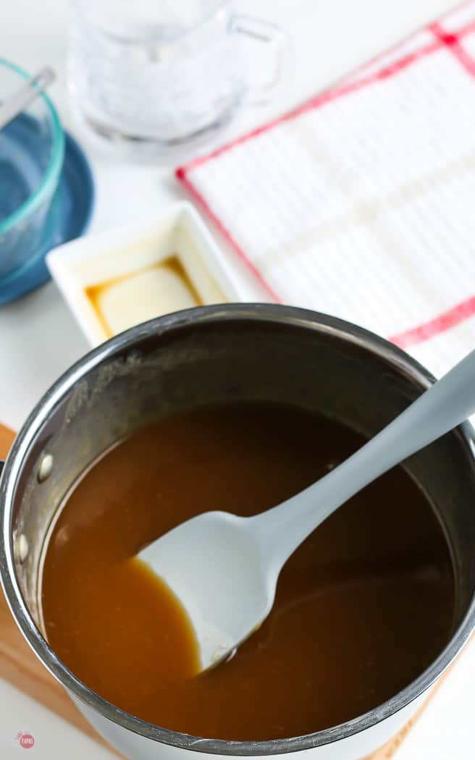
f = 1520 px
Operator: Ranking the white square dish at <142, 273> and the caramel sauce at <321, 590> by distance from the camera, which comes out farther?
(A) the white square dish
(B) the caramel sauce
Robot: A
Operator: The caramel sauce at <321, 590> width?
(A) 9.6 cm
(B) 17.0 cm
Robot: B
